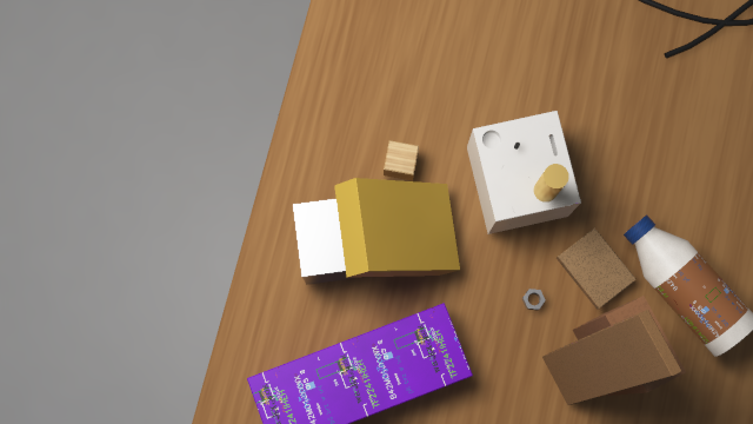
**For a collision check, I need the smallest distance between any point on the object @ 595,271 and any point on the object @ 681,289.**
0.8 cm

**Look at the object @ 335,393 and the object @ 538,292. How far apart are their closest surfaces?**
7.6 cm

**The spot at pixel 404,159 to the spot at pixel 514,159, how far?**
11.3 cm

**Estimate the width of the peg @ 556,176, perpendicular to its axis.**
2.2 cm

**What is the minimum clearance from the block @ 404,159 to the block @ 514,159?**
5.0 cm

